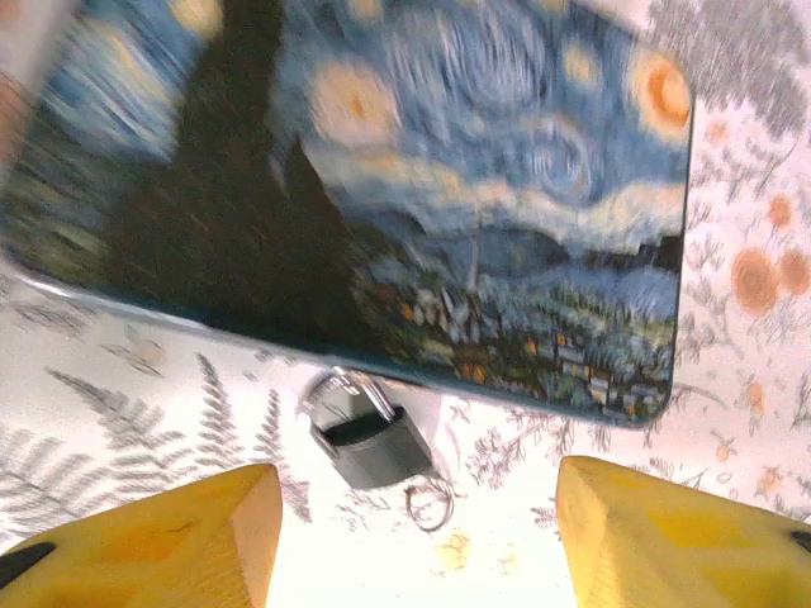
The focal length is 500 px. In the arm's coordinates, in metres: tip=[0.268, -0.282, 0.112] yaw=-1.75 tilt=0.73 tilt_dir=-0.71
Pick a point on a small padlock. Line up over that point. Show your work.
Small padlock: at (375, 449)
Spot straight below the gripper: (316, 440)
Error right in the image ≈ 0.016 m
Error up in the image ≈ -0.002 m
Image right, in the arm's axes = (cos(yaw), sin(yaw)) = (cos(-1.75), sin(-1.75)) = (-0.178, -0.984)
Image up, in the arm's axes = (-sin(yaw), cos(yaw)) = (0.984, -0.178)
Move = error right × image right + error up × image up = 0.016 × (-0.178, -0.984) + (-0.002) × (0.984, -0.178) = (-0.005, -0.015) m
Goal = tip + move = (0.268, -0.282) + (-0.005, -0.015) = (0.263, -0.297) m
Distance to move = √((-0.005)² + (-0.015)²) = 0.016 m
Lined up to begin with (within 0.02 m)? 0.016 < 0.02, so yes
